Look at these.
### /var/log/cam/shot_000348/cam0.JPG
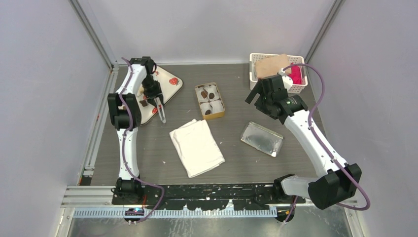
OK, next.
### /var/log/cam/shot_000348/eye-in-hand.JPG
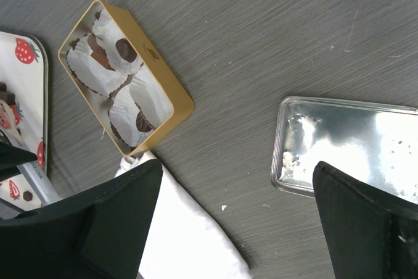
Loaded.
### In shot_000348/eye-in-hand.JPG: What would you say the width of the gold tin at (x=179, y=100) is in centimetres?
Around 13.0 cm.

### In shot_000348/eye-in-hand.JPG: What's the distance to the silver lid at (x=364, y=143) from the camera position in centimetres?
Around 31.0 cm.

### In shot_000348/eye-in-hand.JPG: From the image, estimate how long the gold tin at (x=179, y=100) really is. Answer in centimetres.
Around 20.4 cm.

